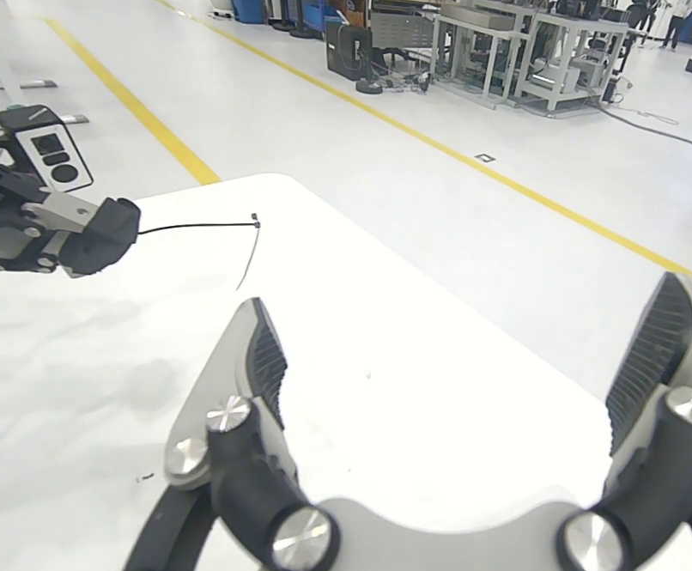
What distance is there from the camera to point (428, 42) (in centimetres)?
397.1

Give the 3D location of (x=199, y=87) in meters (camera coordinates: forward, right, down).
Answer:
(3.336, -1.046, -1.542)

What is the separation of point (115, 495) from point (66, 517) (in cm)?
3.0

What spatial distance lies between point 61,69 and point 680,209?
4.48 meters

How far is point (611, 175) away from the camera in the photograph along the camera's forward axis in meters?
2.37

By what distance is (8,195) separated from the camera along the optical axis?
314mm

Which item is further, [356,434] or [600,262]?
[600,262]

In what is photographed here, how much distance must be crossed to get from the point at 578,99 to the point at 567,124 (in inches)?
37.02

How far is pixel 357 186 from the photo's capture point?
7.283ft

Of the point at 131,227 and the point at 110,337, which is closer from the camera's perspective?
the point at 131,227

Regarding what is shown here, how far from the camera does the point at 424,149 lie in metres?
2.61

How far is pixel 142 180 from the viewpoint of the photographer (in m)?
2.23

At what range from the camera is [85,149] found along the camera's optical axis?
8.058 feet

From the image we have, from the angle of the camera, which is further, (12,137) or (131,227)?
(12,137)

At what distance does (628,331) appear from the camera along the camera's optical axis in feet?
4.32

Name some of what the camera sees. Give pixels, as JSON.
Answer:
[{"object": "tie", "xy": [195, 225]}]

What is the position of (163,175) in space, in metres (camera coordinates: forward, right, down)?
(2.271, -0.866, -0.568)

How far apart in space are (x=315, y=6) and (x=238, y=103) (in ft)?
9.05
